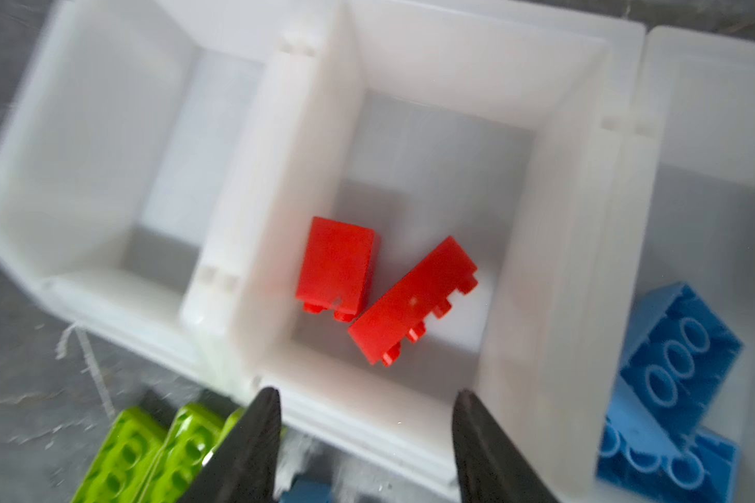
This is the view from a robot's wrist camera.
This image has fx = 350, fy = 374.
So is the red lego located at <390, 321> left of the fingers, or right of them?
A) right
B) left
A
Ignoring left-right and up-down, how far ahead of the fingers along the approach axis is the red lego located at <390, 321>?
A) 17in
B) 9in
C) 2in
D) 4in
C
